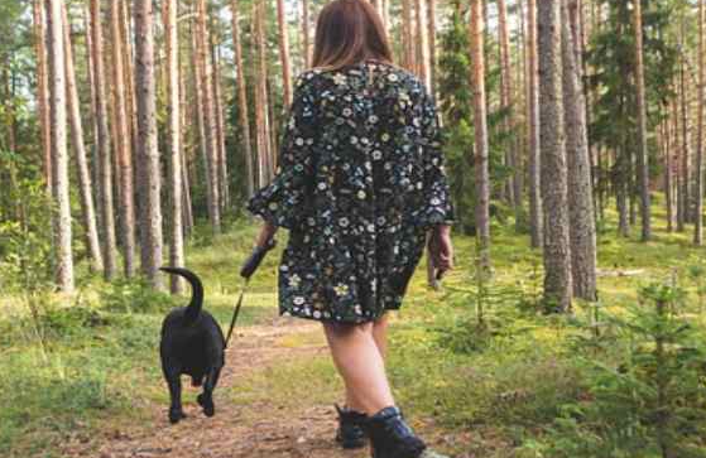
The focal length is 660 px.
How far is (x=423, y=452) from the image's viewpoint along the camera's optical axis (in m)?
3.01

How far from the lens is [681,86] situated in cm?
2689

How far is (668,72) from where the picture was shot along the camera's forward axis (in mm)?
24245

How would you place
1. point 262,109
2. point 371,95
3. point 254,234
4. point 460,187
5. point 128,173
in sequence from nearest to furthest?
point 371,95
point 128,173
point 460,187
point 254,234
point 262,109

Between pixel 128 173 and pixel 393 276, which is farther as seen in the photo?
pixel 128 173

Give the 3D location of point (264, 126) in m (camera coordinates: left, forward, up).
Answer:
(3.54, 26.18, 4.09)

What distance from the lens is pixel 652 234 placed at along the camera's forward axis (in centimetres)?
2384

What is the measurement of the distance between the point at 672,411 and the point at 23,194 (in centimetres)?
846

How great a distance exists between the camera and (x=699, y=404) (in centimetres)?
316

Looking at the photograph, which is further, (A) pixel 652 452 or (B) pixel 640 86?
(B) pixel 640 86

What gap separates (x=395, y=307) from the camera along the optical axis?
327cm

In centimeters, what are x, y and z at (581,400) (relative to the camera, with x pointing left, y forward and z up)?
(-124, 370, -93)

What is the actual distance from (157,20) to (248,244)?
1403 cm

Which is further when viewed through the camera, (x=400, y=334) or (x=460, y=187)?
(x=460, y=187)

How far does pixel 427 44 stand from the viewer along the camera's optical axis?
17.6 meters

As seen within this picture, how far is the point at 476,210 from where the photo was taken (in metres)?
13.0

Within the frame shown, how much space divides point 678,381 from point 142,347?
18.0 feet

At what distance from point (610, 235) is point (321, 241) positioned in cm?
2192

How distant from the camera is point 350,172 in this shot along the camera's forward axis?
2.98 metres

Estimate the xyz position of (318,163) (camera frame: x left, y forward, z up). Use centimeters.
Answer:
(16, 299, 30)

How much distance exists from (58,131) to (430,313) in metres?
7.03

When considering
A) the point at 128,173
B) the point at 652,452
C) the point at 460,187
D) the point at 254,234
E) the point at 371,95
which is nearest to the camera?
the point at 652,452

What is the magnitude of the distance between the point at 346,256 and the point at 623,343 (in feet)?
6.09
